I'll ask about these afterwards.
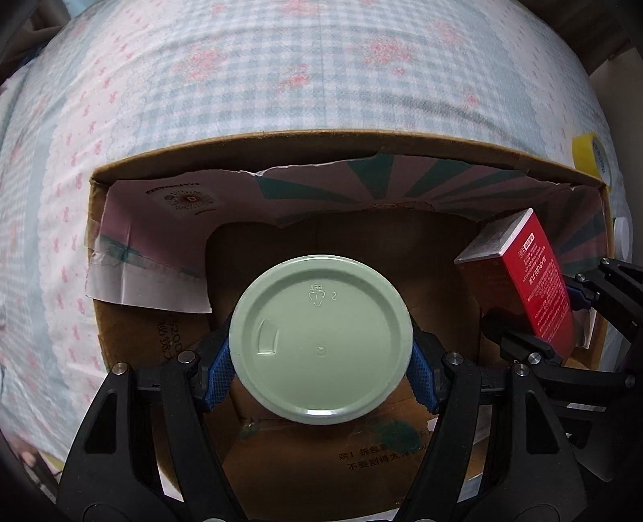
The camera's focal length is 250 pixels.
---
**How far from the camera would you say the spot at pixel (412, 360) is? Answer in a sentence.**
The z-distance from the camera to the spot at pixel (412, 360) is 8.2 cm.

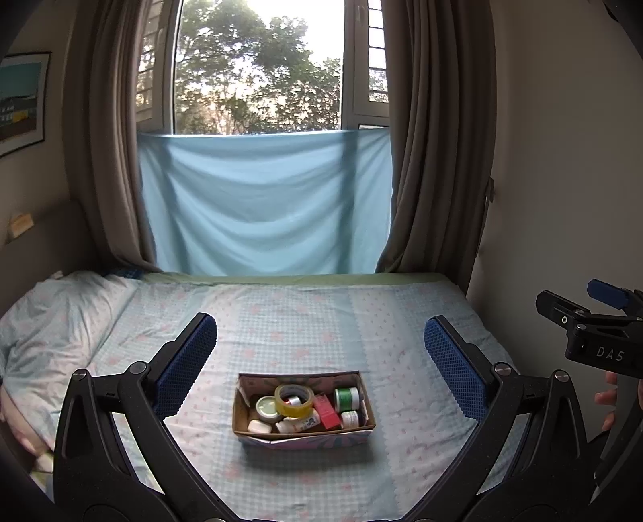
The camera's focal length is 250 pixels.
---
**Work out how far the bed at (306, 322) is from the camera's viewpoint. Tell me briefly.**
The bed at (306, 322) is at a depth of 86.0 cm.

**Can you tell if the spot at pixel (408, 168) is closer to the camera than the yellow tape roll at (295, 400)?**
no

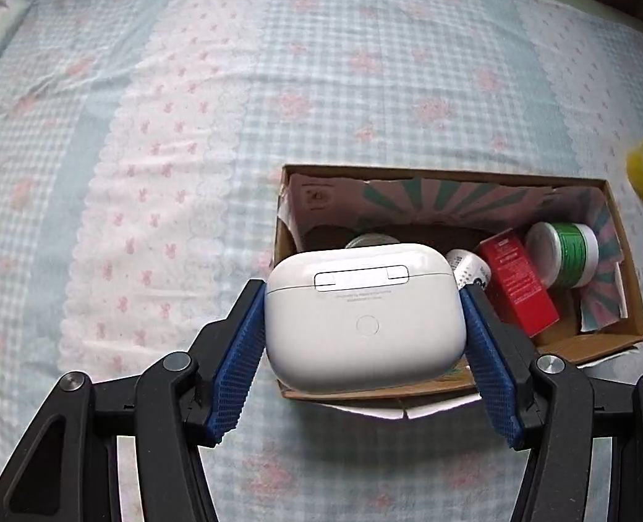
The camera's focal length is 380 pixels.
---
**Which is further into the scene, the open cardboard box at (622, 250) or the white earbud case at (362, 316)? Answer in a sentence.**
Of the open cardboard box at (622, 250) and the white earbud case at (362, 316), the camera is farther from the open cardboard box.

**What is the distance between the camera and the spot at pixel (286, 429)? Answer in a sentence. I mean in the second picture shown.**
Along the camera's viewing axis, the spot at pixel (286, 429) is 47.0 cm out.

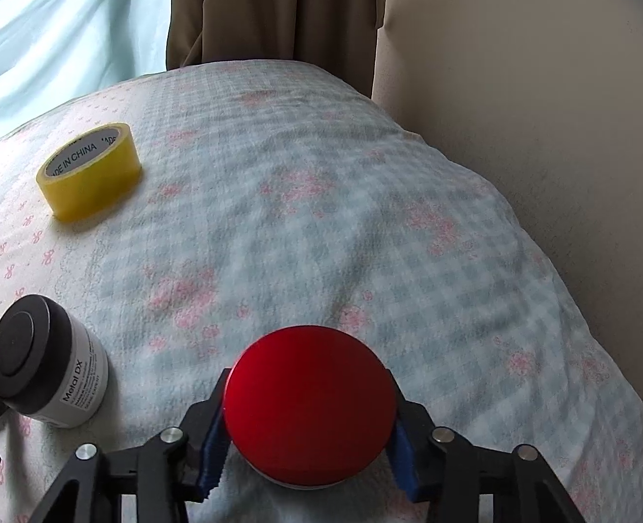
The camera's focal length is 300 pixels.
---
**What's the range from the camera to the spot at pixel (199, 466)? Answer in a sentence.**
From the lens, the spot at pixel (199, 466) is about 6.0 cm away.

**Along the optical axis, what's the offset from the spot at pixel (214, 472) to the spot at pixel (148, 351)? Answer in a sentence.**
The range offset of the spot at pixel (148, 351) beyond the spot at pixel (214, 472) is 5.8 cm.

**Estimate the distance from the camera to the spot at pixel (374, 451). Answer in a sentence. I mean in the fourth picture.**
The spot at pixel (374, 451) has a depth from the camera of 7.2 cm.

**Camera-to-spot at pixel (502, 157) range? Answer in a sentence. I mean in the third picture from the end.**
The range from the camera to the spot at pixel (502, 157) is 83.9 cm.

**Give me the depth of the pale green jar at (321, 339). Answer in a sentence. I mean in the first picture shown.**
Seen from the camera, the pale green jar at (321, 339) lies at a depth of 8.3 cm.

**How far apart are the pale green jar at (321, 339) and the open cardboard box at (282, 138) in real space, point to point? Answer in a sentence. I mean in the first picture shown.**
Measured point to point, the pale green jar at (321, 339) and the open cardboard box at (282, 138) are 6.8 cm apart.

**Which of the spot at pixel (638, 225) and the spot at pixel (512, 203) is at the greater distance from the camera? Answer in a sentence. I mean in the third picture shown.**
For the spot at pixel (638, 225) versus the spot at pixel (512, 203), the deeper object is the spot at pixel (638, 225).

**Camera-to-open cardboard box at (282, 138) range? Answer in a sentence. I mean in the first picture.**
From the lens, the open cardboard box at (282, 138) is about 6.8 cm away.

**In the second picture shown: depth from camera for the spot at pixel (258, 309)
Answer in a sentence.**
The range from the camera to the spot at pixel (258, 309) is 90.5 cm.

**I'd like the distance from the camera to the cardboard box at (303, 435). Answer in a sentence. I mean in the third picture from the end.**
Seen from the camera, the cardboard box at (303, 435) lies at a depth of 41.5 cm.

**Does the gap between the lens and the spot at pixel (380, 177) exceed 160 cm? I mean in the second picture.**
no

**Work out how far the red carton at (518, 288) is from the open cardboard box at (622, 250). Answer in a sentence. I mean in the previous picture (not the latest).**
The open cardboard box at (622, 250) lies at a distance from the red carton at (518, 288) of about 11.3 cm.

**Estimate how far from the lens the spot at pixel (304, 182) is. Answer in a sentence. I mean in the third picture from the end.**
The distance between the lens and the spot at pixel (304, 182) is 114.8 cm.

